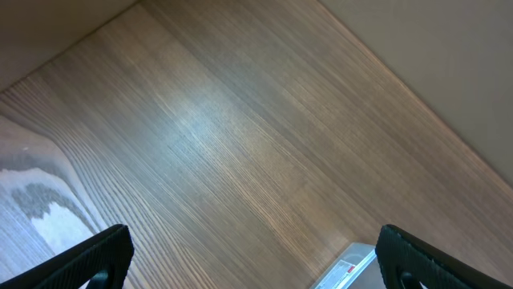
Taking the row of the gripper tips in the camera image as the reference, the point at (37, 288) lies below it.
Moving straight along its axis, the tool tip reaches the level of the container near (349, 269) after 178 mm.
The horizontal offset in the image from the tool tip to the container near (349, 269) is 129 mm right.
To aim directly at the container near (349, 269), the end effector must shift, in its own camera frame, down.
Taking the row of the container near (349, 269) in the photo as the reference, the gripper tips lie above it.
